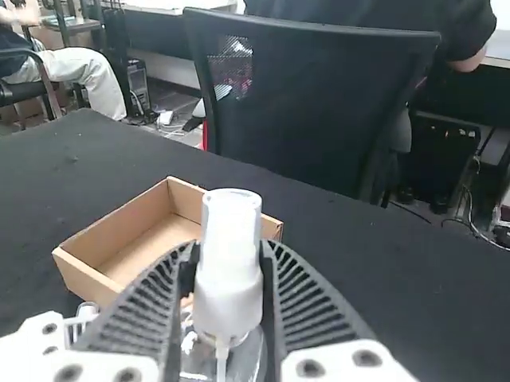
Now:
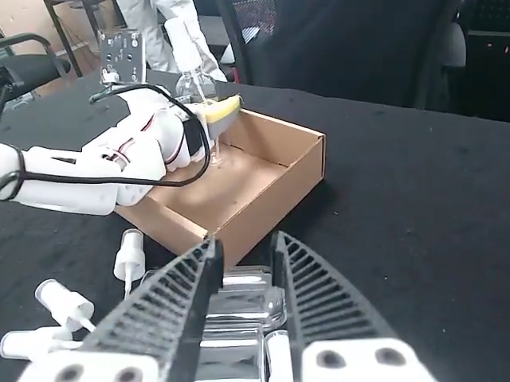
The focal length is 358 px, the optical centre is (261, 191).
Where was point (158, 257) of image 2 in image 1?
hidden
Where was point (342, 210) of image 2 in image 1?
hidden
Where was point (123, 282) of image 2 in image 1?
hidden
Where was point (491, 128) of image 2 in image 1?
[422, 228]
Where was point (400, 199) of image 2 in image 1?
[341, 291]
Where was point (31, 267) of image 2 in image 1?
out of view
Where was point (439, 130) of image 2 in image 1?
[379, 225]
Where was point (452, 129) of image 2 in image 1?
[390, 225]
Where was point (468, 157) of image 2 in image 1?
[401, 255]
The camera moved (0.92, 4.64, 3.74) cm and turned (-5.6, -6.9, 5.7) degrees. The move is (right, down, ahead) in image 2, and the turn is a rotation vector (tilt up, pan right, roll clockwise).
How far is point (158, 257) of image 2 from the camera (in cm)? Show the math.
Same point in image 1: hidden, so can't triangulate
Depth by eye: about 31.7 cm
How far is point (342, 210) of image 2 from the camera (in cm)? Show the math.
Same point in image 1: hidden, so can't triangulate
Depth by eye: about 30.7 cm
